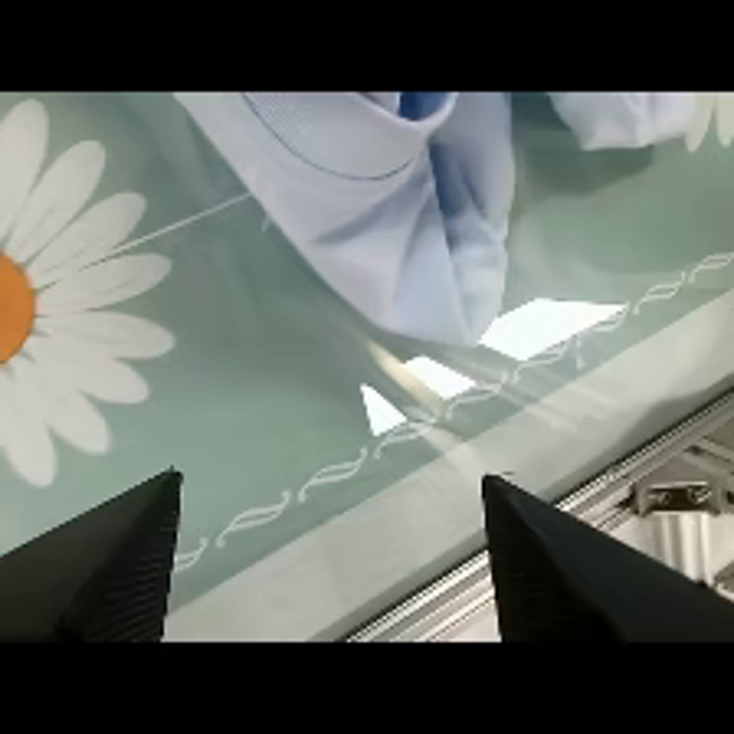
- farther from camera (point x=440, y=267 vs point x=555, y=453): point x=555, y=453
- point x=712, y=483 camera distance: 0.380 meters
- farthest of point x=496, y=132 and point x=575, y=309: point x=575, y=309
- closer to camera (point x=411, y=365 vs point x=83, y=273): point x=83, y=273
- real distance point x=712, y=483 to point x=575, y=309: 0.120 meters
